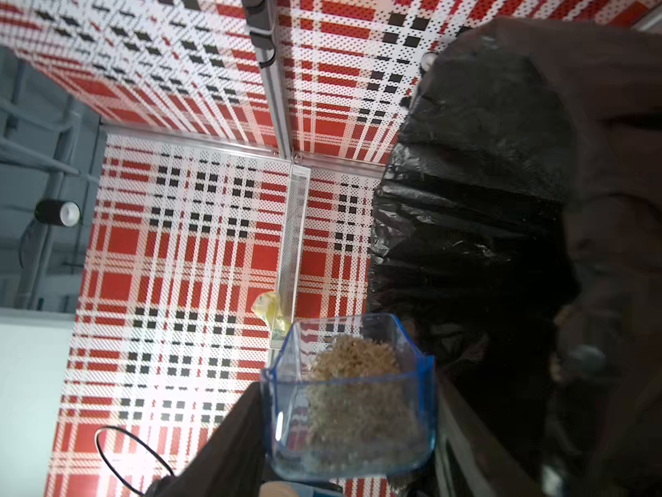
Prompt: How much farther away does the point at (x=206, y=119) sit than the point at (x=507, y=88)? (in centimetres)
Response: 55.8 cm

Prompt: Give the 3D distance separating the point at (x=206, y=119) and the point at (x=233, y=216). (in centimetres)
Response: 24.9 cm

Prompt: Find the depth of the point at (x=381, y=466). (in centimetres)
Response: 7.1 cm

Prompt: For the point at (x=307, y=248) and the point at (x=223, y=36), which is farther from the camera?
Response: the point at (x=307, y=248)

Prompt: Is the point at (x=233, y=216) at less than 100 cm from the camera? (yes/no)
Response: yes

